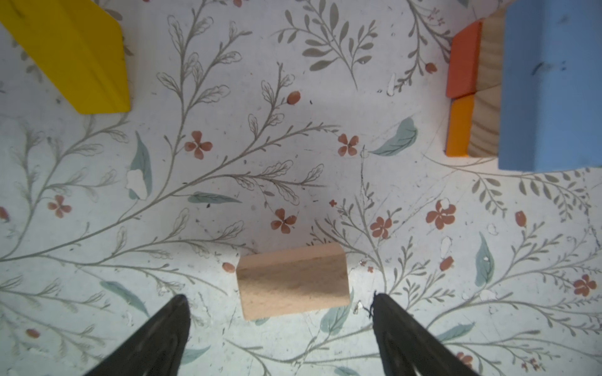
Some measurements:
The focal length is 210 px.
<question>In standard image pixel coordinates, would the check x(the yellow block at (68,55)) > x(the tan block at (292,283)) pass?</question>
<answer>No.</answer>
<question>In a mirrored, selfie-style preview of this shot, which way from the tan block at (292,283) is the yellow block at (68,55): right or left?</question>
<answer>Right.</answer>
